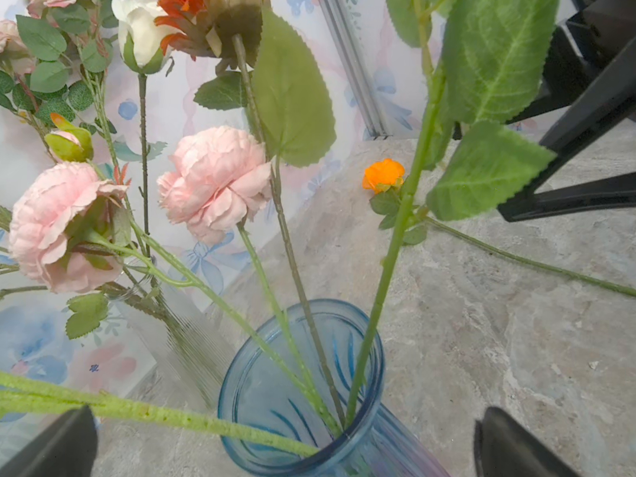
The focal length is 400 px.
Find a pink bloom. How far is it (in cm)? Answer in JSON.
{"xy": [216, 193], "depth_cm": 24.1}
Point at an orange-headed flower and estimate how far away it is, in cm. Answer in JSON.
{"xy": [216, 2], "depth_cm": 25.9}
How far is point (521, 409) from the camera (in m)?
0.358
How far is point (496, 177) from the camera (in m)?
0.116
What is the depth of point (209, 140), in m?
0.242
